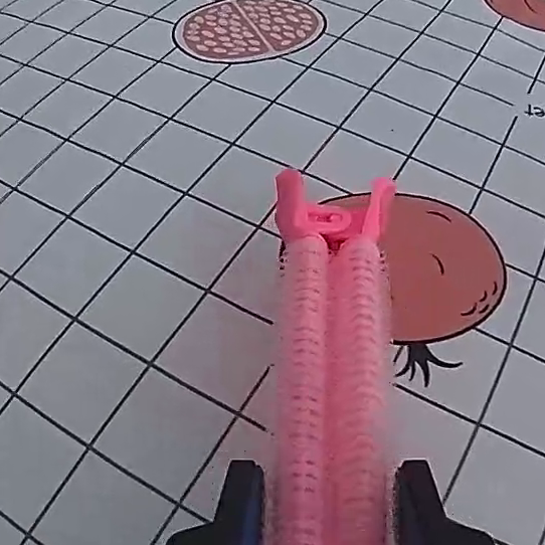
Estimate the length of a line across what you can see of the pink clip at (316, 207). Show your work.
Actual span ≈ 2.9 cm
Opposite edges: (277, 204), (388, 215)
Apparent span = √((388 − 277)² + (215 − 204)²) = 112 px
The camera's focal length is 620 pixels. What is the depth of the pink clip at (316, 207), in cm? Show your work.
Depth = focal length × actual span ÷ apparent span = 620 × 2.9 ÷ 112 = 16.1 cm
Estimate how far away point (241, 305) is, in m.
0.18
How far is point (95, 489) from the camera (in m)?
0.15
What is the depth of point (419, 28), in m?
0.27
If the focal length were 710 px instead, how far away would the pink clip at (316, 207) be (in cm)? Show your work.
Depth = focal length × actual span ÷ apparent span = 710 × 2.9 ÷ 112 = 18.4 cm
